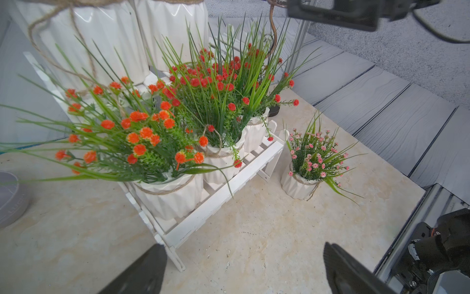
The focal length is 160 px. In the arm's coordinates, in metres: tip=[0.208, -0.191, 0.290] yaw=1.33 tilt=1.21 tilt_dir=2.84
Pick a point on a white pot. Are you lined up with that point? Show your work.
White pot: at (172, 205)
Going straight down, the gripper lands at: (217, 292)
Offset right in the picture ≈ -0.072 m
Offset up in the picture ≈ 0.070 m
Picture right, in the arm's axes = (cos(yaw), sin(yaw)) = (cos(1.33), sin(1.33)) = (0.238, 0.971)
Picture up, in the arm's axes = (-sin(yaw), cos(yaw)) = (-0.971, 0.238)
Move = offset right × picture right + offset up × picture up = -0.072 × (0.238, 0.971) + 0.070 × (-0.971, 0.238) = (-0.085, -0.053) m
Target = tip + move = (0.208, -0.191) + (-0.085, -0.053) = (0.123, -0.244) m
Length of the move = √((-0.085)² + (-0.053)²) = 0.100 m
Lined up (within 0.02 m)? 0.100 ≥ 0.02, so no
